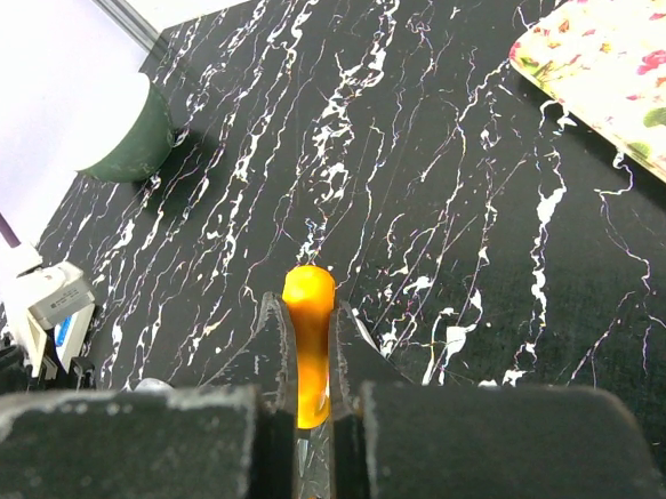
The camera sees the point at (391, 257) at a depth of 0.346 m.
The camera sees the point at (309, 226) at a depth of 0.406 m.
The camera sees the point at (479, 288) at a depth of 0.300 m.
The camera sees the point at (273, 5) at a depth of 0.641 m.
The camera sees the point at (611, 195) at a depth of 0.284 m.
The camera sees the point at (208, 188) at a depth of 0.514 m.
